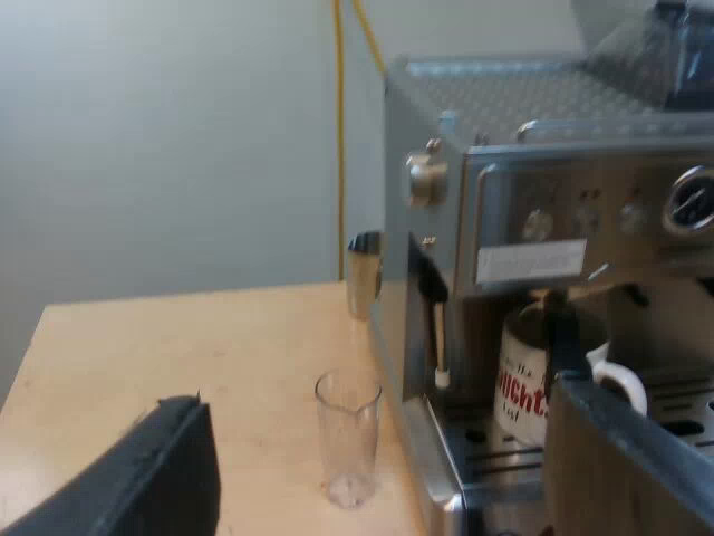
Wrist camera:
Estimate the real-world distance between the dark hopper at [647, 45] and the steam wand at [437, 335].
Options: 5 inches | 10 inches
10 inches

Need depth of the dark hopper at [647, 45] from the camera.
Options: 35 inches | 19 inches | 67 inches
19 inches

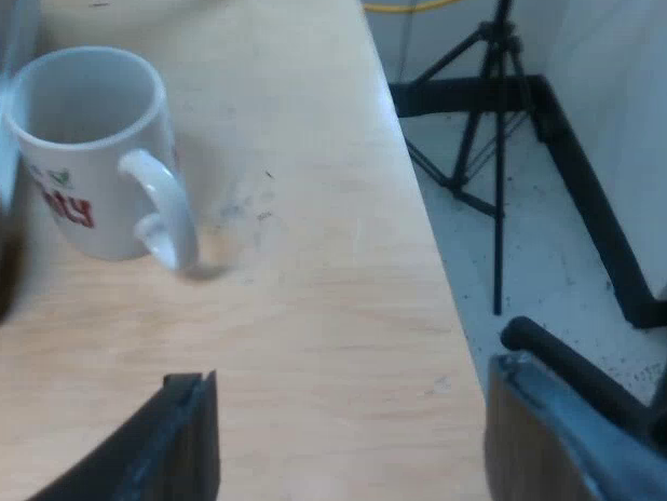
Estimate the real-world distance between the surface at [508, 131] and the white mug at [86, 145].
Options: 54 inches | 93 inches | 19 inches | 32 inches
54 inches

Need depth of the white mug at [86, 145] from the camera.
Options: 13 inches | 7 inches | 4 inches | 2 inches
13 inches

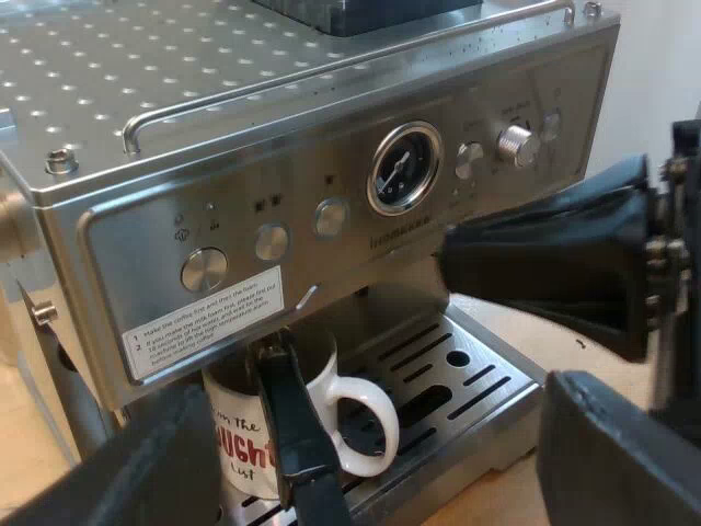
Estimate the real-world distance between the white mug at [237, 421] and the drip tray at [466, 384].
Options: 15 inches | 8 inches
8 inches

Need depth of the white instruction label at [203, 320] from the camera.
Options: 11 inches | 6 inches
11 inches

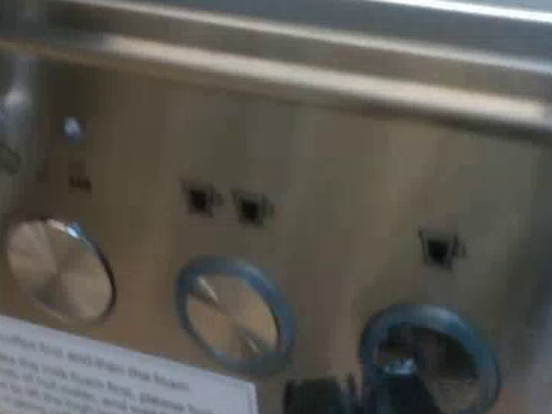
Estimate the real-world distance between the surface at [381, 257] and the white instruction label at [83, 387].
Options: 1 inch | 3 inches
3 inches

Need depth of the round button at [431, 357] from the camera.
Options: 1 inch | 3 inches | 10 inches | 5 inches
5 inches

